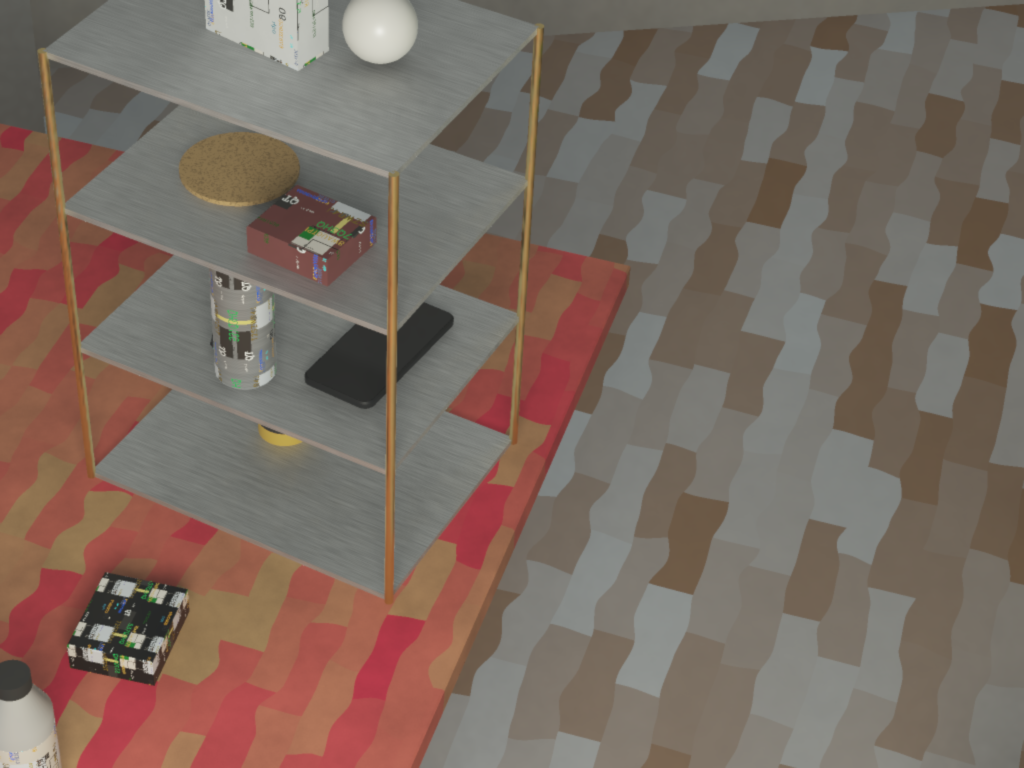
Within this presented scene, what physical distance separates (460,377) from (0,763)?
0.508m

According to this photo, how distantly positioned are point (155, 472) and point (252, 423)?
109 millimetres

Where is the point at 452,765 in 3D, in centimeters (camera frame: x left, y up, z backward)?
(7.5, -47.9, -269.7)

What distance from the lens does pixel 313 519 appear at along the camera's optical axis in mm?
1942

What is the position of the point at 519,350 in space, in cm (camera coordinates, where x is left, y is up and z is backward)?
(-0.7, 3.1, -195.9)

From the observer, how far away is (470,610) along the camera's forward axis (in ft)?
6.153

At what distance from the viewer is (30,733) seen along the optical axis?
5.330ft

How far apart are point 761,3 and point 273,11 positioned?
8.198 feet

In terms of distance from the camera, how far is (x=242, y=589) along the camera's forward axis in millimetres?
1882

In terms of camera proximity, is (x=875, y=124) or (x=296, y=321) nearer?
(x=296, y=321)

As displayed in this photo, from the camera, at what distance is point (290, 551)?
1.911 meters

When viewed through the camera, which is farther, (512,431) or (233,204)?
(512,431)

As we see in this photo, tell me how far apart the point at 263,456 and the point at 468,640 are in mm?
285

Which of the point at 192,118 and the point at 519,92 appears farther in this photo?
the point at 519,92

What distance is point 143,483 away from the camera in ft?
6.453

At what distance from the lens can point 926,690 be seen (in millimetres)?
2826

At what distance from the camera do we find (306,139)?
160.2cm
